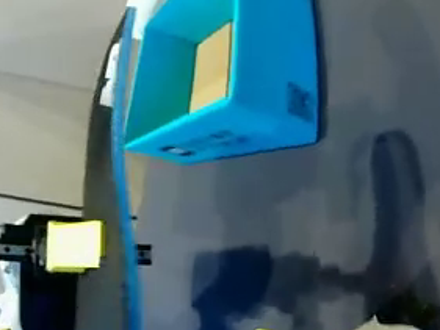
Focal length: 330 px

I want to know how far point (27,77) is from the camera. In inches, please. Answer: 62 inches
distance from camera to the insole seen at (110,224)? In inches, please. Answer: 5 inches
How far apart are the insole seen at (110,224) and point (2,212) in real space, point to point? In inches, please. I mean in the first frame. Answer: 59 inches
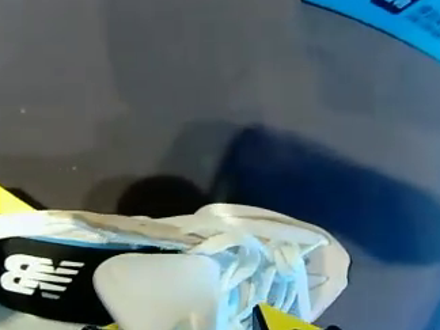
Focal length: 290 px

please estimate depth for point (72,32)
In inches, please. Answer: 9 inches
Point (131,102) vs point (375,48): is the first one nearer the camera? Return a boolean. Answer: True
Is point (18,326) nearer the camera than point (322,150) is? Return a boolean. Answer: True
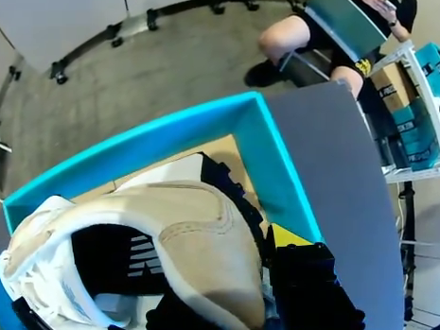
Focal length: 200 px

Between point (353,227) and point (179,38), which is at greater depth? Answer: Point (179,38)
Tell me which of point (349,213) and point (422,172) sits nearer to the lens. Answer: Point (349,213)
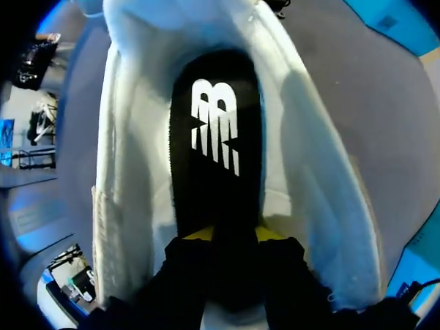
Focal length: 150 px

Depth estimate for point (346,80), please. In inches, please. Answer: 4 inches
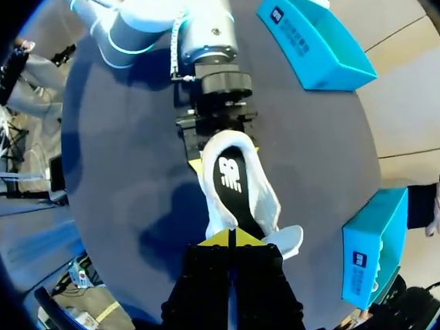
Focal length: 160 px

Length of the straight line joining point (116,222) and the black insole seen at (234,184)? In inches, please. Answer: 10 inches
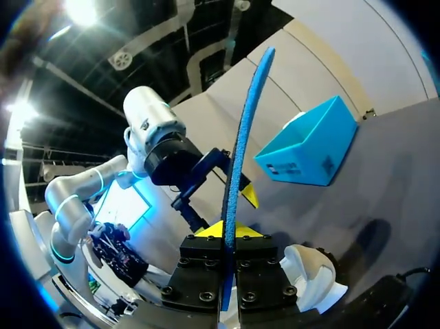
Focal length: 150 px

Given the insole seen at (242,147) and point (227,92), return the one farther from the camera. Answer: Point (227,92)
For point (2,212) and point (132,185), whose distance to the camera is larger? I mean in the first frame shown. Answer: Point (132,185)
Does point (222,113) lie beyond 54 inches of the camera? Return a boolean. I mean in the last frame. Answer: True
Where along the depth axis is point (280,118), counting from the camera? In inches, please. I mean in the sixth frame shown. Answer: 71 inches
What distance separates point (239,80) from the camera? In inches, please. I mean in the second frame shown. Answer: 10 inches
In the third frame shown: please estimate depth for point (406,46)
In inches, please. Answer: 23 inches
